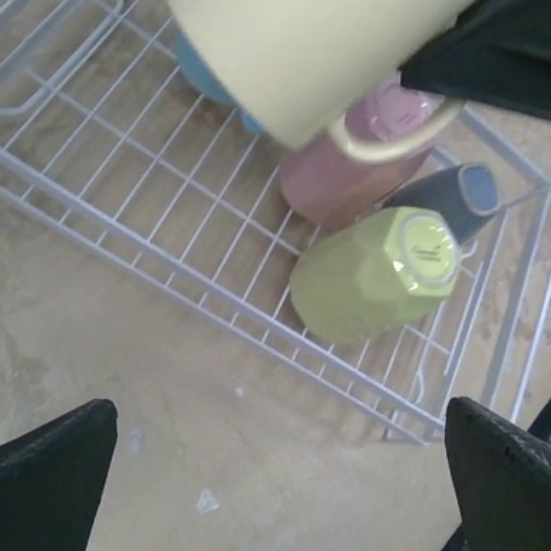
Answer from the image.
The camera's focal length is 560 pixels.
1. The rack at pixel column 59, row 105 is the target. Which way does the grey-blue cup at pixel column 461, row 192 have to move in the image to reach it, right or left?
left
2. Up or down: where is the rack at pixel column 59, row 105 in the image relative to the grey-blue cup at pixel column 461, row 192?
up
